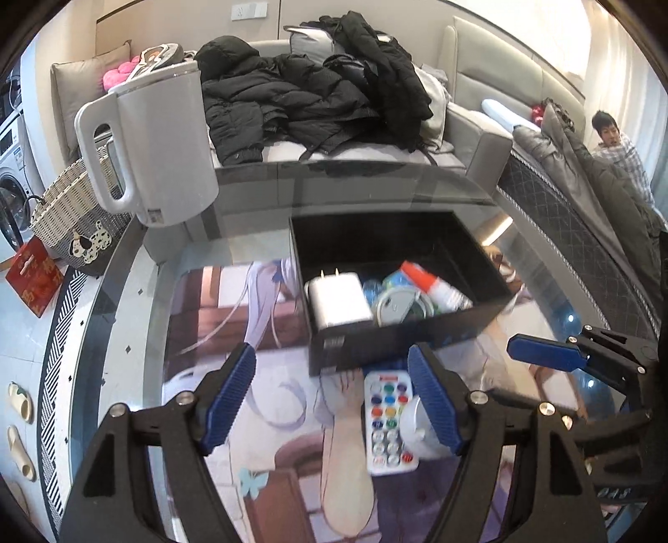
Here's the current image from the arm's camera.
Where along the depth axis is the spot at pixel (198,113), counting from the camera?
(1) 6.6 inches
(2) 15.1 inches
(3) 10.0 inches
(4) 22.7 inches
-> (3)
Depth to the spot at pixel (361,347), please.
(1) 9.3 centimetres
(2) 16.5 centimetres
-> (2)
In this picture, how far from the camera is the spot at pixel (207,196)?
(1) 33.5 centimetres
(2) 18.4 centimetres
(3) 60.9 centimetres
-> (1)
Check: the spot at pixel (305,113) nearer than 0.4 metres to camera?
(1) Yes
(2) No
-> (2)
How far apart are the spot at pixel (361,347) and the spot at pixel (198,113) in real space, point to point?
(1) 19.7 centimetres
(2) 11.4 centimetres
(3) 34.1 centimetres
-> (3)
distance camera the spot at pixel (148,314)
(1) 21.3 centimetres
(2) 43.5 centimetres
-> (1)
